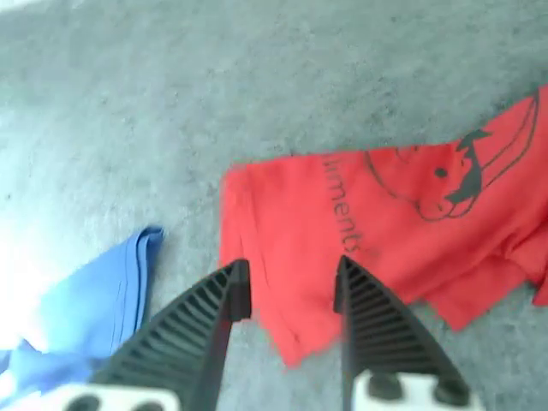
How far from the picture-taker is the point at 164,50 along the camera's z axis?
1.177 ft

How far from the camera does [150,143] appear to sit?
344 mm

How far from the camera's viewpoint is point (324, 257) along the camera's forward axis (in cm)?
29.0

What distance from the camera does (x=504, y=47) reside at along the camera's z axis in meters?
0.320

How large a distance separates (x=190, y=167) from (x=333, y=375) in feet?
0.669

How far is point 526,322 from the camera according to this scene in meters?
0.283

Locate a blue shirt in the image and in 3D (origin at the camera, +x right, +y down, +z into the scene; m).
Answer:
(78,317), at (-0.158, 0.090, 0.316)

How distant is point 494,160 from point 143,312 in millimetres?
286

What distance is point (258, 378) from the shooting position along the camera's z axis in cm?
30.0

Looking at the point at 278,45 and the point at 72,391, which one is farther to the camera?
the point at 278,45

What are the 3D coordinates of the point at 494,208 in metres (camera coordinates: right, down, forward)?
(0.152, 0.001, 0.267)

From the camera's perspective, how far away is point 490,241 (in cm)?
27.2

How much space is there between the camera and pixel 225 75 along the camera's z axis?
347 mm

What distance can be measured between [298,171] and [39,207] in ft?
0.769

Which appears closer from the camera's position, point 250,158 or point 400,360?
point 400,360

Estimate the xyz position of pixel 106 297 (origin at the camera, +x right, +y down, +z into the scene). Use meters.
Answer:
(-0.135, 0.074, 0.315)

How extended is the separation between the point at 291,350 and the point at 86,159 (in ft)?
0.798

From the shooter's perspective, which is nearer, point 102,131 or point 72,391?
point 72,391
